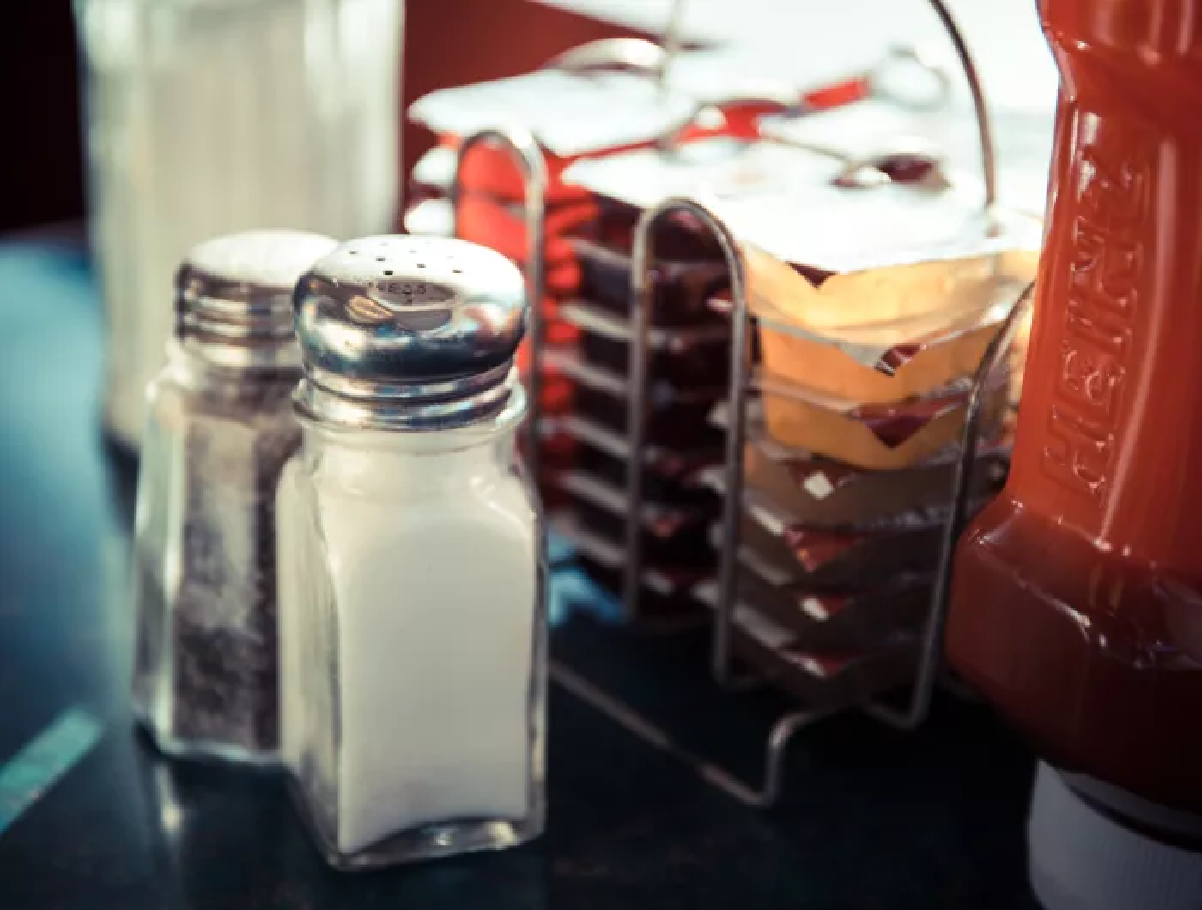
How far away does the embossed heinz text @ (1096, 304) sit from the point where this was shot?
405 mm or so.

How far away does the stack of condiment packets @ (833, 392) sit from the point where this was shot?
458 mm or so.

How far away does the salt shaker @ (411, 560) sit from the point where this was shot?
445 mm or so.

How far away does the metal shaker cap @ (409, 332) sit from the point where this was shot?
422 mm or so.

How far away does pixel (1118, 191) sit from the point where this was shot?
397 mm or so.

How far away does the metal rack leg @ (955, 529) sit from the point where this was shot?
461 mm or so.

